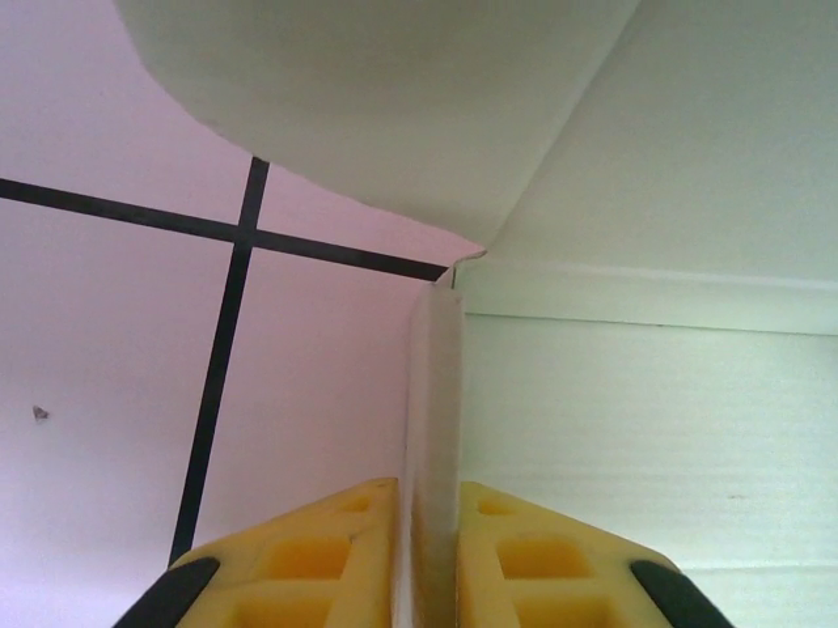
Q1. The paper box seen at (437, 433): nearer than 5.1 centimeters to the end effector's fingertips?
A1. Yes

